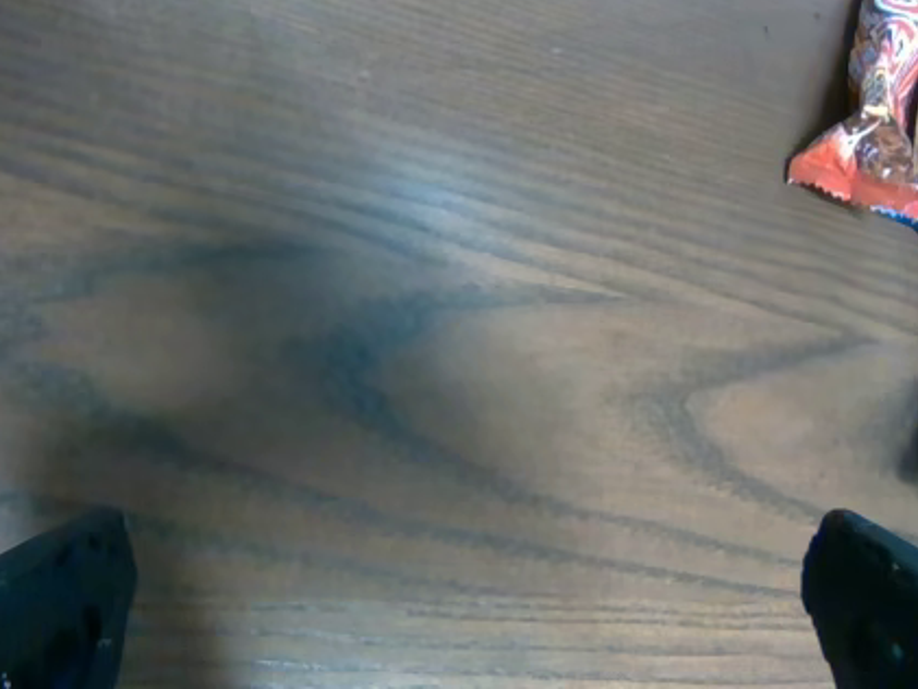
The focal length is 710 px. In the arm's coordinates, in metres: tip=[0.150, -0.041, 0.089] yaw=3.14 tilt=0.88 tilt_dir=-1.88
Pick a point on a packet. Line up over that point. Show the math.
Packet: pixel (855, 164)
Going straight down, the gripper lands at: (322, 559)
Error right in the picture ~ 0.199 m
Error up in the picture ~ 0.152 m
Picture right, in the arm's axes = (cos(yaw), sin(yaw)) = (cos(3.14), sin(3.14)) = (-1.000, 0.002)
Picture up, in the arm's axes = (-sin(yaw), cos(yaw)) = (-0.002, -1.000)
Move = error right * picture right + error up * picture up = 0.199 * (-1.000, 0.002) + 0.152 * (-0.002, -1.000) = (-0.199, -0.152) m
Goal = tip + move = (0.150, -0.041) + (-0.199, -0.152) = (-0.049, -0.193) m
Distance to move = sqrt((-0.199)**2 + (-0.152)**2) = 0.250 m
Lined up already (within 0.02 m)? 0.250 >= 0.02, so no
